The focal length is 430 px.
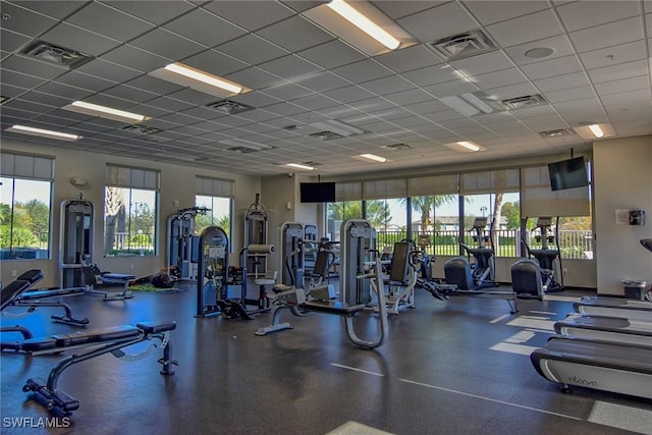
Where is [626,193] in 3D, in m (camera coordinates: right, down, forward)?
(5.39, -0.44, 7.73)

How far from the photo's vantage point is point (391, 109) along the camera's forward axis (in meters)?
6.20

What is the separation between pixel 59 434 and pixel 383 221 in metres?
10.3

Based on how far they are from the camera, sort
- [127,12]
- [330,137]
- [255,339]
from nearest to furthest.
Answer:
[127,12]
[255,339]
[330,137]

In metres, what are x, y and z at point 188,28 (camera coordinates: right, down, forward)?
(-1.20, -1.66, 3.77)

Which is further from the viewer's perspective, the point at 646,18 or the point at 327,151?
the point at 327,151

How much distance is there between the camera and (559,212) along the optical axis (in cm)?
931

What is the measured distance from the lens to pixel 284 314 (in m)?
6.41

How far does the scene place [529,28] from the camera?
3.74 m

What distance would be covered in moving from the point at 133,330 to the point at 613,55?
514cm

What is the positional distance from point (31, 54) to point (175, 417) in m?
3.92

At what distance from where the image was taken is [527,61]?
4.47 m

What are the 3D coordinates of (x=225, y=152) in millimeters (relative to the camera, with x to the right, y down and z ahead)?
(-2187, -1421, 9375)

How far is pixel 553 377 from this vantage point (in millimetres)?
3242

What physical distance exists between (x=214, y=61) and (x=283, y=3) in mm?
1441

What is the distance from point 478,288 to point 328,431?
18.5ft

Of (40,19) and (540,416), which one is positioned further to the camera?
(40,19)

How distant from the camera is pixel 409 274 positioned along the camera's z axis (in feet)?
21.8

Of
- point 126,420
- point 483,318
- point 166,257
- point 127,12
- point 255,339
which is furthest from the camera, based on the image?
point 166,257

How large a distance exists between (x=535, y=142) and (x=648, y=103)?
2.48m

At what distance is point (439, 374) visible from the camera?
3.64 meters

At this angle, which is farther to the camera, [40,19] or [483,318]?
[483,318]

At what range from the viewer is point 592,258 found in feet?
29.6
